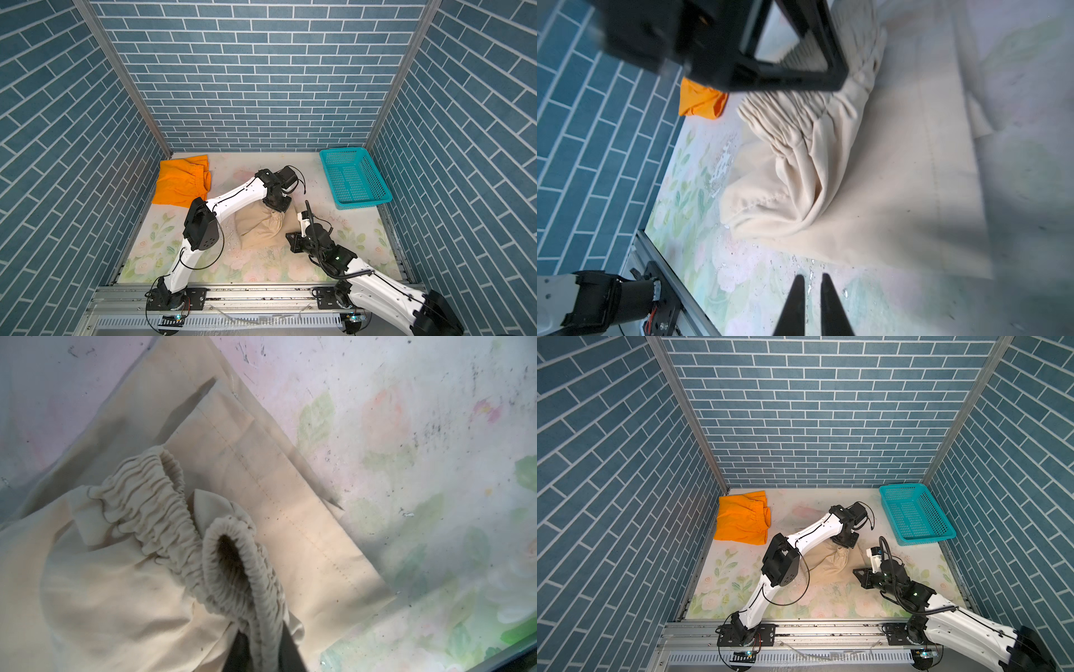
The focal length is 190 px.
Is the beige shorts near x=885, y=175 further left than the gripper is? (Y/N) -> N.
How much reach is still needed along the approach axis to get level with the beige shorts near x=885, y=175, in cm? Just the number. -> 8.3
